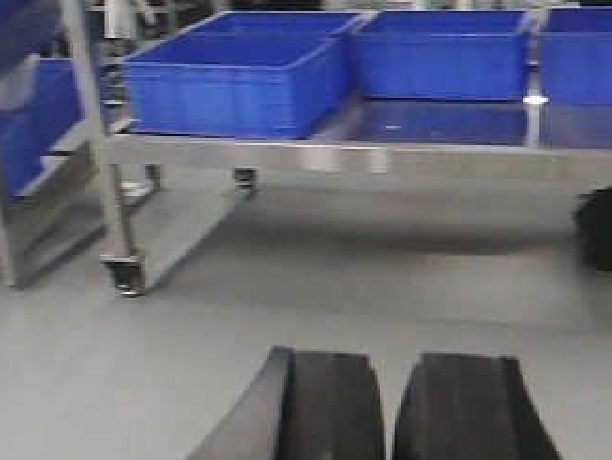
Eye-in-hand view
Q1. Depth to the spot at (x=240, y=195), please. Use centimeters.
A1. 265.2

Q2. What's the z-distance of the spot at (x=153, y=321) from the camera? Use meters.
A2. 2.049

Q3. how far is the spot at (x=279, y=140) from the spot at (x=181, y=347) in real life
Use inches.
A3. 18.6

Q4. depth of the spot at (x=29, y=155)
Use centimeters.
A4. 239.1

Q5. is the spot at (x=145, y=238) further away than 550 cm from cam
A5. Nope

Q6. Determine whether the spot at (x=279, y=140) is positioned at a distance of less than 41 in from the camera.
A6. Nope

